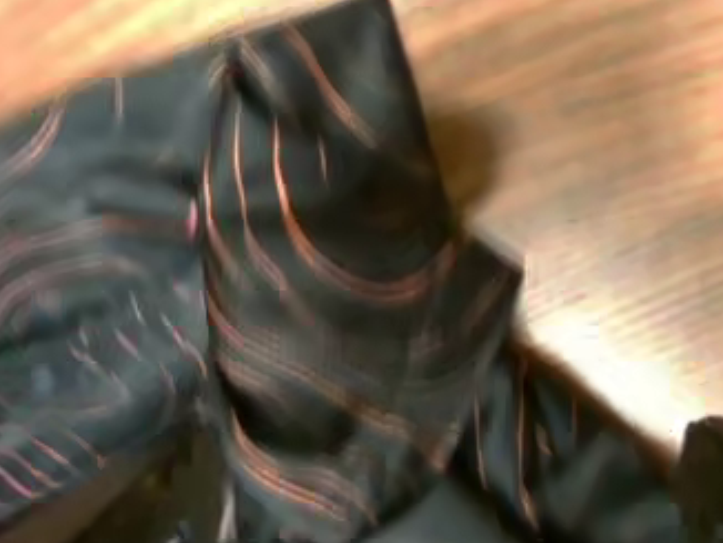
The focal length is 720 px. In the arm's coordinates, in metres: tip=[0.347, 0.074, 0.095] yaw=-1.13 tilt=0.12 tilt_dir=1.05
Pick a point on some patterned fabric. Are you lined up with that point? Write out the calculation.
Patterned fabric: at (187, 238)
Where the gripper would land: (479, 195)
Error right in the image ≈ -0.078 m
Error up in the image ≈ -0.012 m
Image right, in the arm's axes = (cos(yaw), sin(yaw)) = (cos(-1.13), sin(-1.13)) = (0.427, -0.904)
Image up, in the arm's axes = (-sin(yaw), cos(yaw)) = (0.904, 0.427)
Move = error right × image right + error up × image up = -0.078 × (0.427, -0.904) + (-0.012) × (0.904, 0.427) = (-0.044, 0.065) m
New position = tip + move = (0.347, 0.074) + (-0.044, 0.065) = (0.303, 0.139) m
Distance to move = √((-0.044)² + 0.065²) = 0.078 m
Lined up (within 0.02 m)? 0.078 ≥ 0.02, so no
